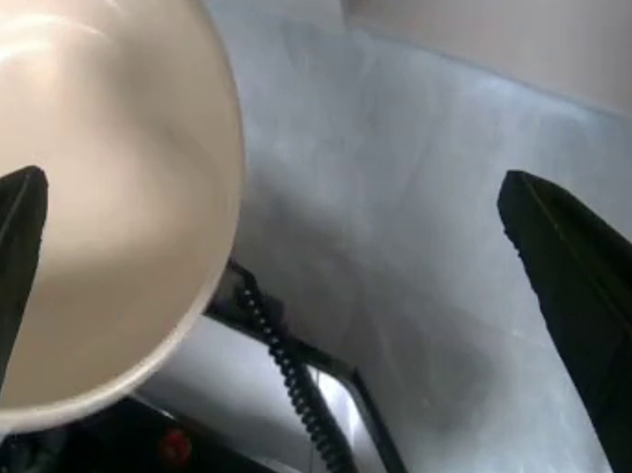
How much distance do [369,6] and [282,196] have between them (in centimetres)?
25.1

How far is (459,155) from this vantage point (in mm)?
766

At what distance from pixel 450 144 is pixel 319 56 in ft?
0.651

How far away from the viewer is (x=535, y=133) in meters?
0.762

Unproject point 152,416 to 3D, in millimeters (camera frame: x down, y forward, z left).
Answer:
(173, 576, 158)

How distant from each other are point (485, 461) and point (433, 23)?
51.3 centimetres

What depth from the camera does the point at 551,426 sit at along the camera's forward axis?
0.764 m

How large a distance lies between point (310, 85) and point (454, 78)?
17.7 centimetres

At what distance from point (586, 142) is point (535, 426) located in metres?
0.340

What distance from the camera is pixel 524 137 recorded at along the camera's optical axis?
2.502ft

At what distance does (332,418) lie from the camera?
1.734 feet

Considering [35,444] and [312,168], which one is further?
[312,168]

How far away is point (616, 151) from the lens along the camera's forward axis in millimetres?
756

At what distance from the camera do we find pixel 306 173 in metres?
0.776

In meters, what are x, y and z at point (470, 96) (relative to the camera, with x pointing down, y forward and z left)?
(-0.173, 0.767, -0.187)

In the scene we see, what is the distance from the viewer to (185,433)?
574 mm

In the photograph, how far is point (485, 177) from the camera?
0.763 meters

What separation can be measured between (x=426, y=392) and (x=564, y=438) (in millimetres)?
163

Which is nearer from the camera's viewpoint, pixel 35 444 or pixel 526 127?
pixel 35 444

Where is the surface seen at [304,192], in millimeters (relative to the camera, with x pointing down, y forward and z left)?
(-57, 777, 16)

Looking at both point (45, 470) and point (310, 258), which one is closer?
point (45, 470)
